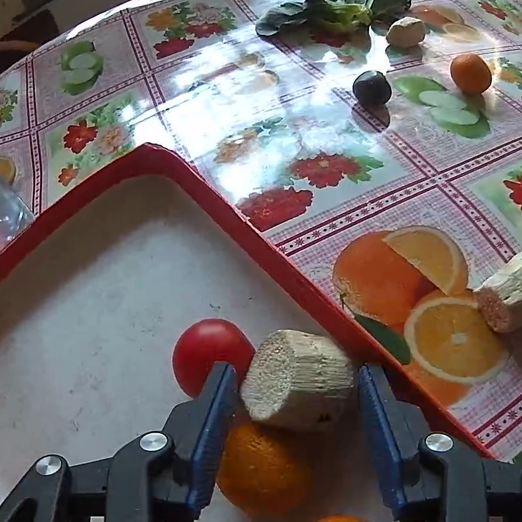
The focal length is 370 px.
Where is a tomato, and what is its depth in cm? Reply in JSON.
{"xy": [208, 341], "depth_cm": 12.8}
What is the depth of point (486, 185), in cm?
18.8
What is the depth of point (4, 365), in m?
0.158
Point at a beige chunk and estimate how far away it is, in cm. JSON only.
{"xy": [300, 378], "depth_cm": 10.8}
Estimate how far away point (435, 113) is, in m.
0.227
